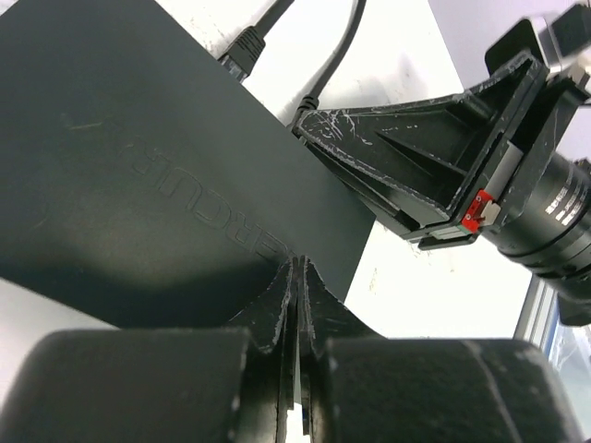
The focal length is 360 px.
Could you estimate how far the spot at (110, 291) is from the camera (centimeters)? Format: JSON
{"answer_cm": 11.2}

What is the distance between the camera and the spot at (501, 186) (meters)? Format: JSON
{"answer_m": 0.158}

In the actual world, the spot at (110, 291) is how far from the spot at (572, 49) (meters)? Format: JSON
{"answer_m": 0.254}

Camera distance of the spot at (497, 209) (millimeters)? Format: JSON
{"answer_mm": 152}

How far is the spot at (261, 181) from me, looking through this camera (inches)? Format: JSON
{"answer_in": 5.7}

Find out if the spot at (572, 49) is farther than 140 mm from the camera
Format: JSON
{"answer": true}

